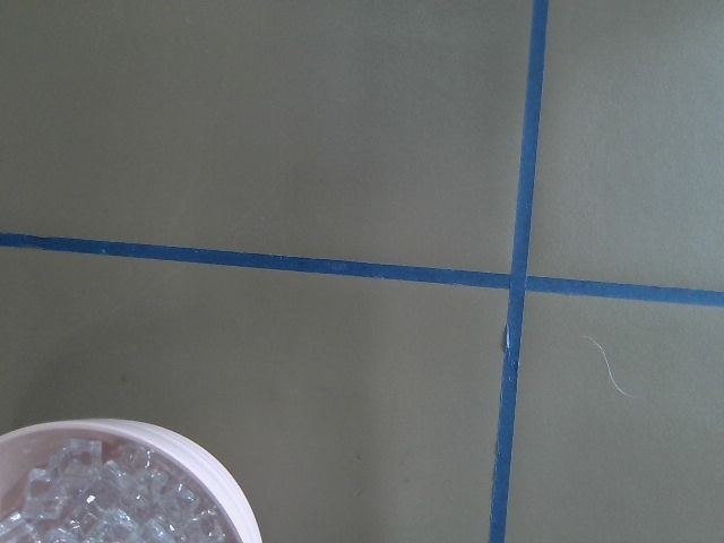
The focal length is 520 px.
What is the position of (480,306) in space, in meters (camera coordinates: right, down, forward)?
(0.078, 0.024, 0.351)

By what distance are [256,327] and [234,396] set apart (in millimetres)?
50

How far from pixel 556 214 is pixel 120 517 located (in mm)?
337

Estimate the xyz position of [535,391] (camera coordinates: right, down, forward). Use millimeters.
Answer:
(114, 81, 347)

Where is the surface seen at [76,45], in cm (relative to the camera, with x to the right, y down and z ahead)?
(-20.7, -16.2, 37.6)

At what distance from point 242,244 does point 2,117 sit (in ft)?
0.663

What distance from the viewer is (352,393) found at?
35.5 cm

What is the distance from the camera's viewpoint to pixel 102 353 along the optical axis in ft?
1.209

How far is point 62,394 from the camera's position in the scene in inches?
14.54

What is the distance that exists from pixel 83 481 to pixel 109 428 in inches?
3.57

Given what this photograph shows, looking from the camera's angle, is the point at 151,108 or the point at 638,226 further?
the point at 151,108

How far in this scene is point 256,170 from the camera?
364mm

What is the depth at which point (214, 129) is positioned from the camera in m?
0.367

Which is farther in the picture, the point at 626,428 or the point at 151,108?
the point at 151,108

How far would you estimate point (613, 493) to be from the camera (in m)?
0.342

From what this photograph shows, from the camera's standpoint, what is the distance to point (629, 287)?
1.133 feet

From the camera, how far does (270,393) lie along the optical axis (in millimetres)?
359

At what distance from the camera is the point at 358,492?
35.3 centimetres

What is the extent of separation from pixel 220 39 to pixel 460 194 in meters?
0.202

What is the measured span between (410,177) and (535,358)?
148mm
